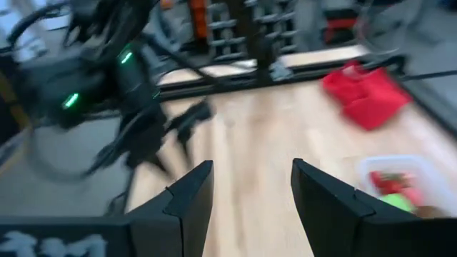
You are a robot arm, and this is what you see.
> How far in front of the end effector tip, along its axis, is the pink fruit at column 410, row 192 in m?
0.243 metres
> The pink fruit at column 410, row 192 sits on which side of the fingers, left or right?
right
> How far should the fingers shift up or down, in the wrist frame, to be in line with the pink fruit at column 410, row 192 in m?
down: 0.189 metres
